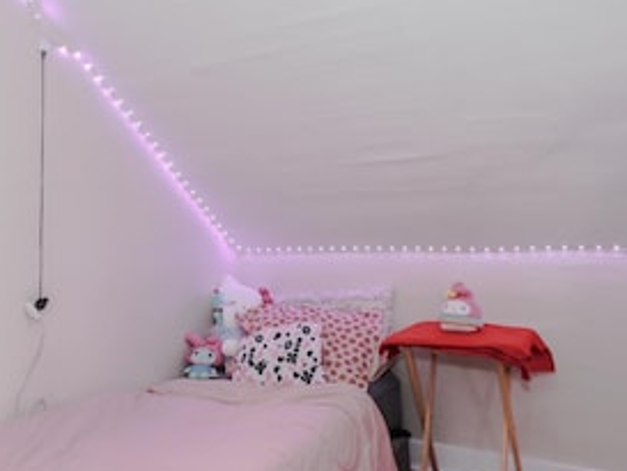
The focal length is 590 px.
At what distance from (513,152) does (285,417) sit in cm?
134

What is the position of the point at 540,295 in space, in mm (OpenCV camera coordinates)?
(1072, 277, 2727)

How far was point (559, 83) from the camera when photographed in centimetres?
201

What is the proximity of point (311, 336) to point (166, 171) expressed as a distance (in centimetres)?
112

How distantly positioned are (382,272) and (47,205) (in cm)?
162

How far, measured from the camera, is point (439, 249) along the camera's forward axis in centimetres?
292

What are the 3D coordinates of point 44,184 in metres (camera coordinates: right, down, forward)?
(-1.08, -0.21, 2.42)

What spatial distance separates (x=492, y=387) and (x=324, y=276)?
40.5 inches

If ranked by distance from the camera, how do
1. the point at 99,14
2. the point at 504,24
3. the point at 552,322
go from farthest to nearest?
the point at 552,322 → the point at 99,14 → the point at 504,24

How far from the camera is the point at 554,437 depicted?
8.92 feet

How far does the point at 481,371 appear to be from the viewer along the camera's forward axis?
286 centimetres

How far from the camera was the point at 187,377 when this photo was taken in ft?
9.66

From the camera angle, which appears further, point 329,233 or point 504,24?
point 329,233

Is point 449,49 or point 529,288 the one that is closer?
point 449,49

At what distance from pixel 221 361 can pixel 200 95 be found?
1329 mm

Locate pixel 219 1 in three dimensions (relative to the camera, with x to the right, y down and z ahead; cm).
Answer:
(-33, -83, 207)

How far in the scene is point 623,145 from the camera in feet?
7.01

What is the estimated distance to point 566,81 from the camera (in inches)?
78.5

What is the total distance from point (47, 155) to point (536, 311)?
2.25 metres

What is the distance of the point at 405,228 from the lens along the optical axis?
2875 millimetres

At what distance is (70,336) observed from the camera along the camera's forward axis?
2.52 meters

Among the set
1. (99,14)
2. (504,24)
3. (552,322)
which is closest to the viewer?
(504,24)

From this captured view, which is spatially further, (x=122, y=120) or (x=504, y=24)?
(x=122, y=120)
